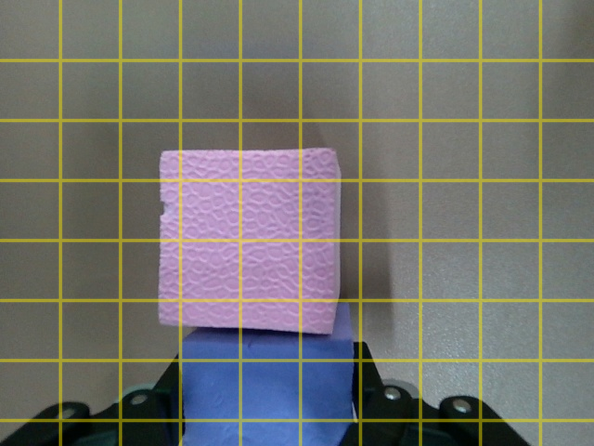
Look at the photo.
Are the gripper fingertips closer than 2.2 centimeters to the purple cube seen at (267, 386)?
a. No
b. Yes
a.
